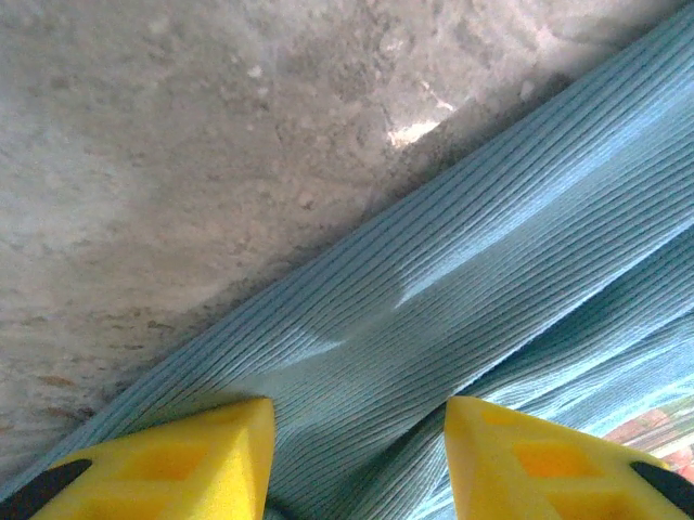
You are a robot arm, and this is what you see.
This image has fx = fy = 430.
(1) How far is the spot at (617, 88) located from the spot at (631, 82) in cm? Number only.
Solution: 0.2
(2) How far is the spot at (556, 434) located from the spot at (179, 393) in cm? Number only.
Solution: 6.5
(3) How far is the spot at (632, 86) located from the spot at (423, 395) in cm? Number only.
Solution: 6.8
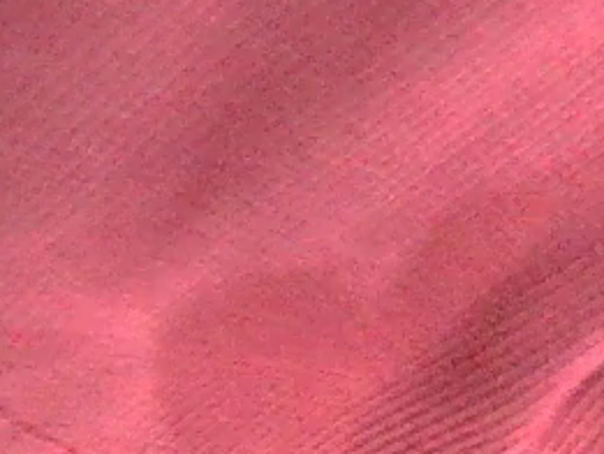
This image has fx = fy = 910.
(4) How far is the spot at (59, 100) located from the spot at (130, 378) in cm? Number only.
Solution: 3.7
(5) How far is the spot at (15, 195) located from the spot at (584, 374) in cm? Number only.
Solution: 7.3
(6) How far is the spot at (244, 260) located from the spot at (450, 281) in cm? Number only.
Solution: 2.7
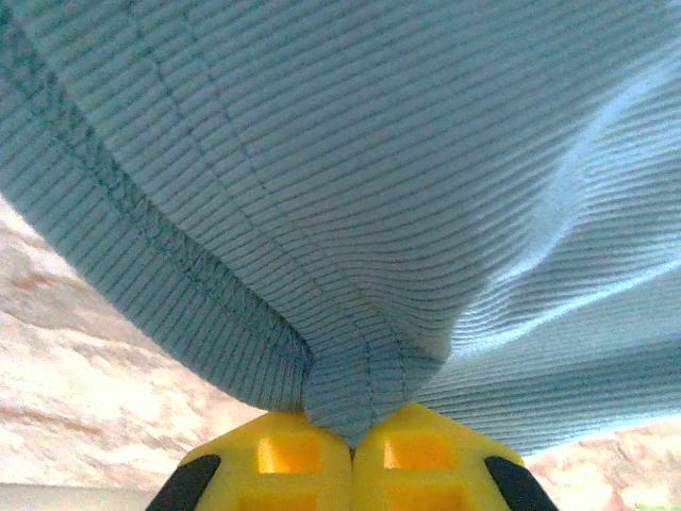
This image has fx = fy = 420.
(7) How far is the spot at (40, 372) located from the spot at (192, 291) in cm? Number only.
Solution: 4.6
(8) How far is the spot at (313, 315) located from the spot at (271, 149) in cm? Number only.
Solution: 3.1
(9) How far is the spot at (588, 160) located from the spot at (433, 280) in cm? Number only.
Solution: 2.9
